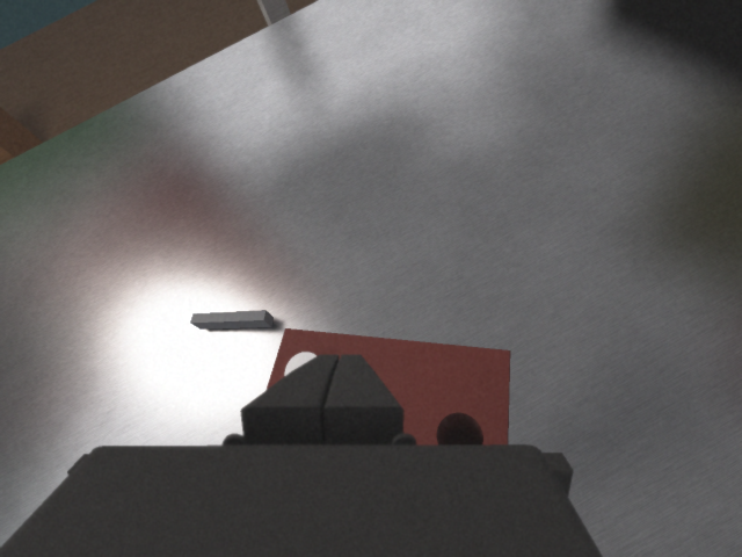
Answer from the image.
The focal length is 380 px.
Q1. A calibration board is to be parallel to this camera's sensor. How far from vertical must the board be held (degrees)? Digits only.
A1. 57

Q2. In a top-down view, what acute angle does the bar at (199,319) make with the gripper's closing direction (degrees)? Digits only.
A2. 4

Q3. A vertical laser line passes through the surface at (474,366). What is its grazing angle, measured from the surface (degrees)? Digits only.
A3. 90

